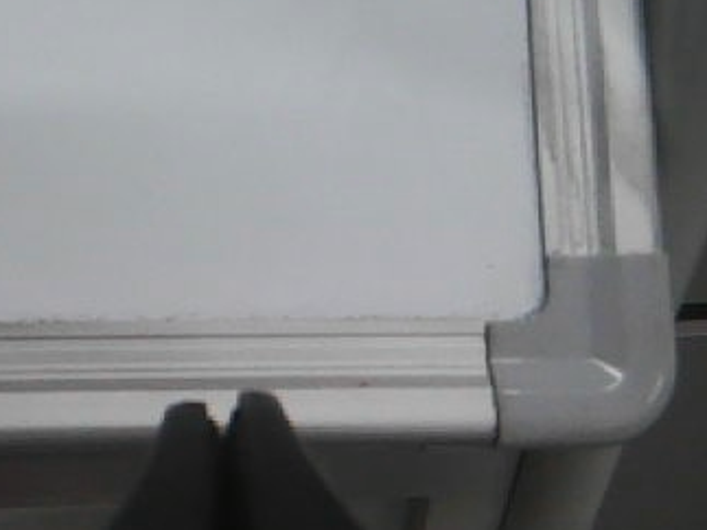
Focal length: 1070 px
(1) Is a whiteboard in the frame? (Y/N)
Solution: Y
(2) How far does the camera sit from the spot at pixel column 259, row 298? No need to be exact.
Solution: 0.19 meters, roughly.
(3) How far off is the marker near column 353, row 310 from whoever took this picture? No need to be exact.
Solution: The camera can't see the marker from here.
